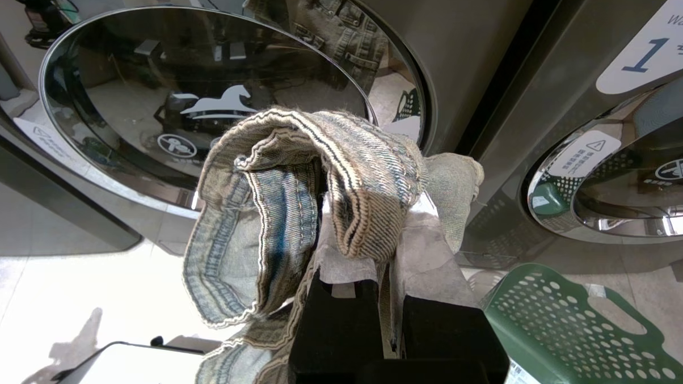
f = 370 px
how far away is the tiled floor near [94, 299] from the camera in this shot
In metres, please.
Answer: 0.969 metres
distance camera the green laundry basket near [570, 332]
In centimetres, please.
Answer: 79.6 centimetres
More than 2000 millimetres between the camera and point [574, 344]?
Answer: No
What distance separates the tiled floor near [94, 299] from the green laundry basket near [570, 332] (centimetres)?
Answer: 116.7 centimetres
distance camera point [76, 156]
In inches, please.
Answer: 20.5 inches
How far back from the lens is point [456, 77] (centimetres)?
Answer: 40.6 centimetres
